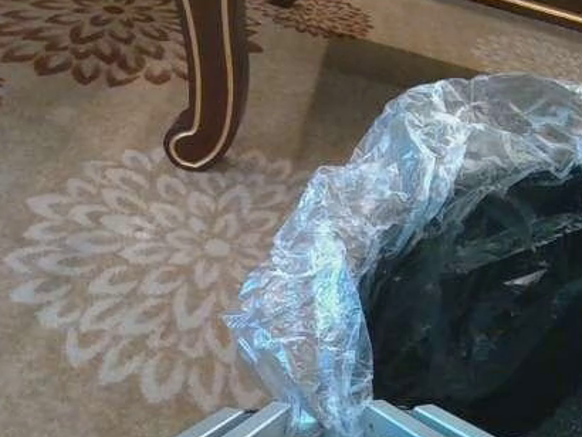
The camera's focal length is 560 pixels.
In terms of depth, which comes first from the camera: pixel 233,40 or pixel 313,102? pixel 233,40
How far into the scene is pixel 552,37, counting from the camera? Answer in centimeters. roughly 160 centimetres
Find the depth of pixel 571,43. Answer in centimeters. roughly 161 centimetres
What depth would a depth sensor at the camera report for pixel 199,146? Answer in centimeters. roughly 77 centimetres
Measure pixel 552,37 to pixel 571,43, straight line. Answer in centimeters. roughly 6 centimetres
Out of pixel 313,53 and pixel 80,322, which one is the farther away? pixel 313,53
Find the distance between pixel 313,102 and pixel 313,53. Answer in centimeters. roughly 21 centimetres
